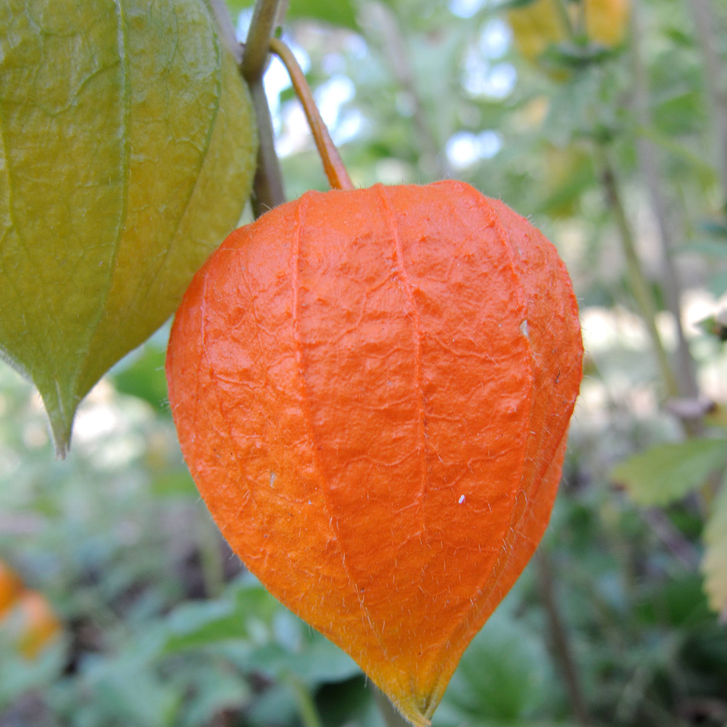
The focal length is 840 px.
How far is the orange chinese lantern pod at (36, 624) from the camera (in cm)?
64.0
